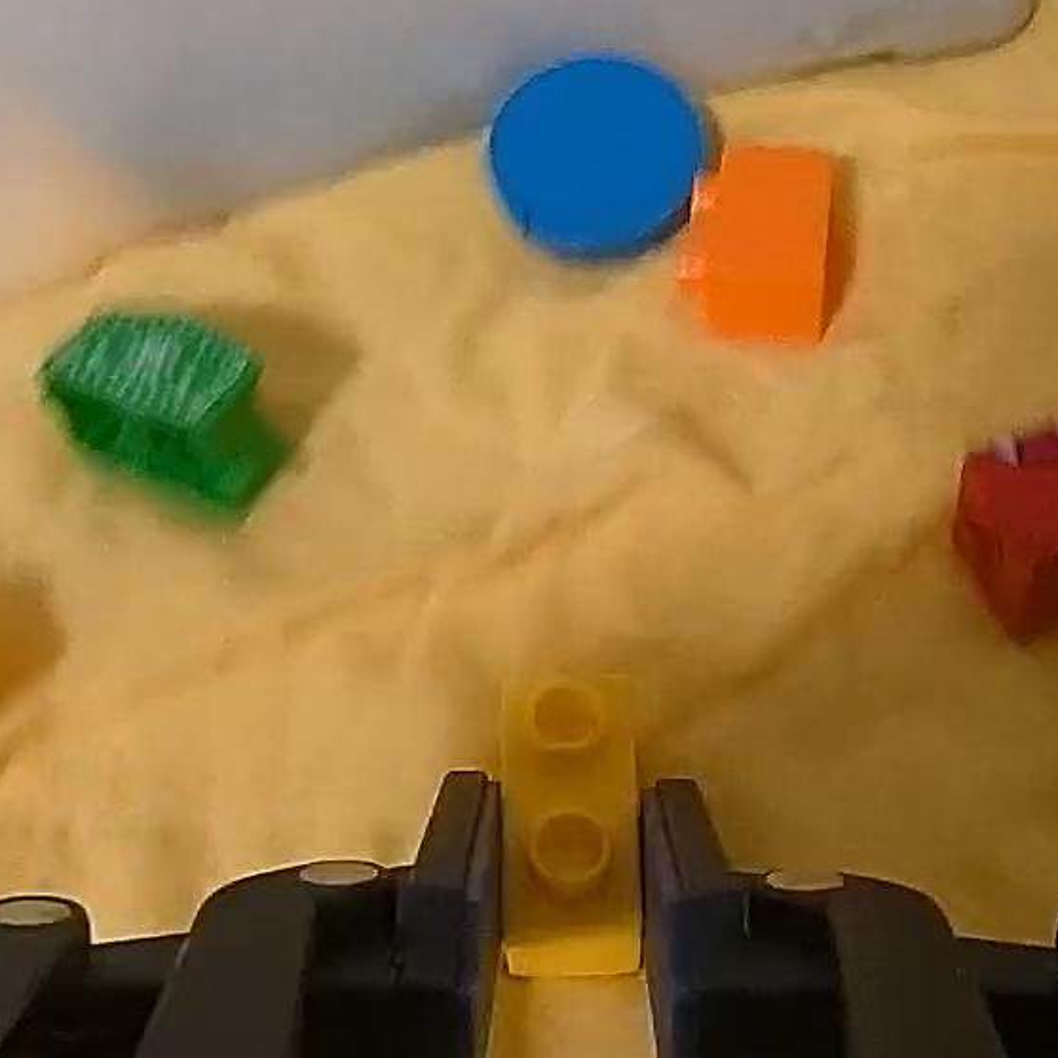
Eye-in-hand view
[request] Reading the photo row by row from the bottom, which of the blue disc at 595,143 or the yellow block at 565,736 would you reach first?
[reply] the yellow block
[request] To make the yellow block at 565,736 as far from the camera as the blue disc, which way would the yellow block at 565,736 need to move, away from the camera or toward the camera?
[reply] away from the camera
[request] If someone wrongly assumed the blue disc and the yellow block at 565,736 were equally far from the camera, would they overestimate or underestimate how big the yellow block at 565,736 is compared with the blue disc?
[reply] overestimate
